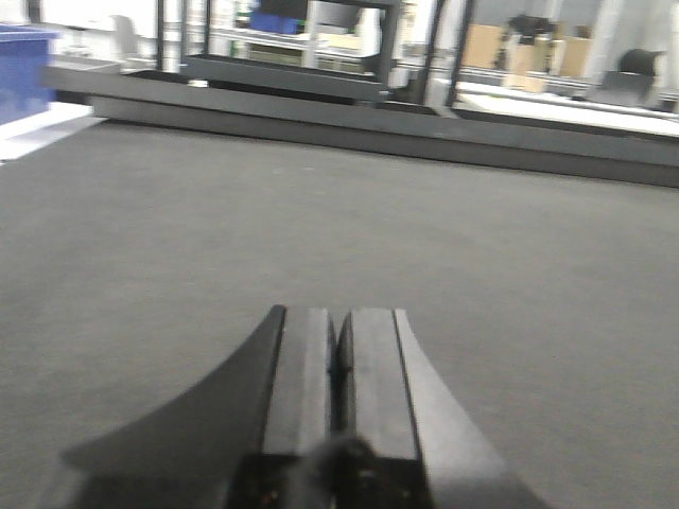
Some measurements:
Q: Of the spot at pixel (532,418) and the grey mat seen at (509,276), which lies nearer to the camera? Answer in a sentence.
A: Of the two, the spot at pixel (532,418) and the grey mat seen at (509,276), the one nearest the camera is the spot at pixel (532,418).
Q: Check: the spot at pixel (170,115) nearer than 2000 mm to camera? True or false?
A: true
Q: What is the distance between the camera and the spot at pixel (451,277)? Answer in a sentence.
A: From the viewpoint of this photo, the spot at pixel (451,277) is 523 mm away.
